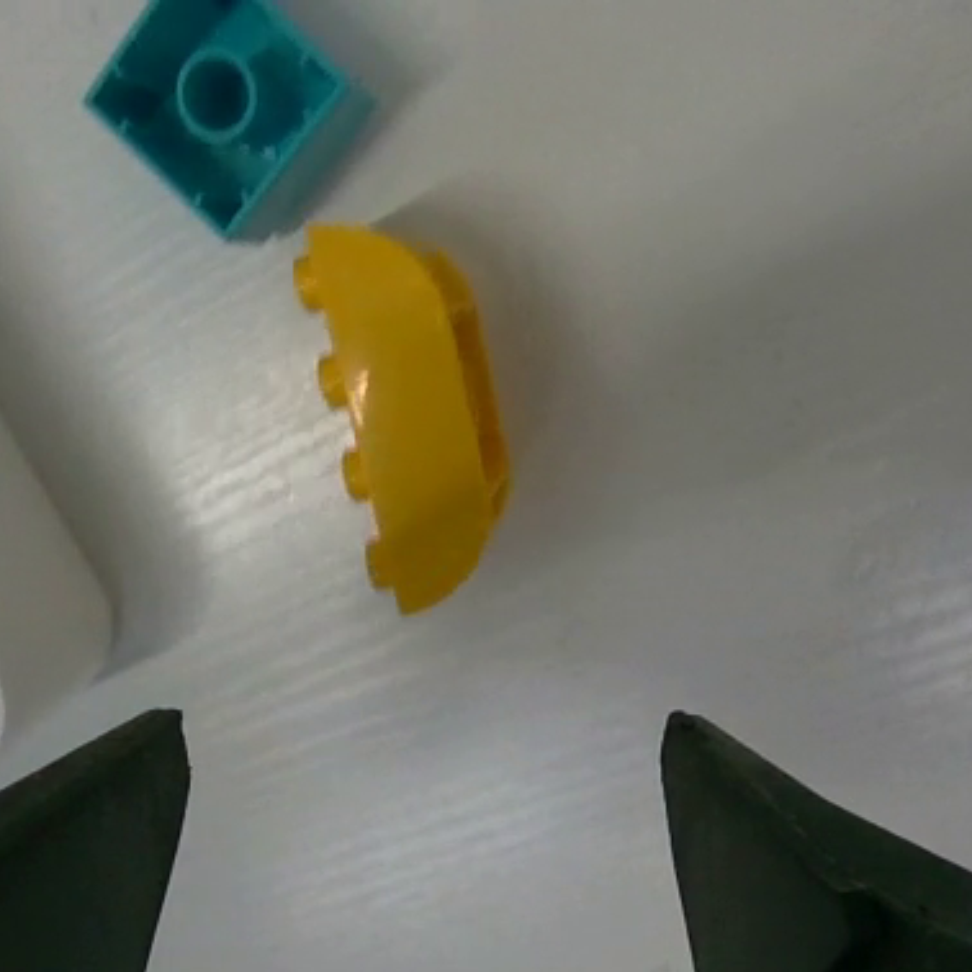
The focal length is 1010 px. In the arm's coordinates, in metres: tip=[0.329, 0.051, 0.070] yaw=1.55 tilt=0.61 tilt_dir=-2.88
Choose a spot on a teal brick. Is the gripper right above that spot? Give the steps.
Teal brick: pixel (230, 109)
Where the gripper would land: (484, 629)
Offset right in the image ~ -0.039 m
Offset up in the image ~ 0.092 m
Image right, in the arm's axes = (cos(yaw), sin(yaw)) = (cos(1.55), sin(1.55)) = (0.021, 1.000)
Image up, in the arm's axes = (-sin(yaw), cos(yaw)) = (-1.000, 0.021)
Move = offset right * image right + offset up * image up = -0.039 * (0.021, 1.000) + 0.092 * (-1.000, 0.021) = (-0.093, -0.037) m
Goal = tip + move = (0.329, 0.051) + (-0.093, -0.037) = (0.236, 0.014) m
Distance to move = sqrt((-0.093)**2 + (-0.037)**2) = 0.100 m
Lined up (within 0.02 m)? 0.100 >= 0.02, so no
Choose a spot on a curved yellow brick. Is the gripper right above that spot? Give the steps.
Curved yellow brick: pixel (417, 410)
Where the gripper would land: (484, 629)
Offset right in the image ~ -0.005 m
Offset up in the image ~ 0.046 m
Image right, in the arm's axes = (cos(yaw), sin(yaw)) = (cos(1.55), sin(1.55)) = (0.021, 1.000)
Image up, in the arm's axes = (-sin(yaw), cos(yaw)) = (-1.000, 0.021)
Move = offset right * image right + offset up * image up = -0.005 * (0.021, 1.000) + 0.046 * (-1.000, 0.021) = (-0.046, -0.004) m
Goal = tip + move = (0.329, 0.051) + (-0.046, -0.004) = (0.283, 0.047) m
Distance to move = sqrt((-0.046)**2 + (-0.004)**2) = 0.046 m
Lined up (within 0.02 m)? 0.046 >= 0.02, so no
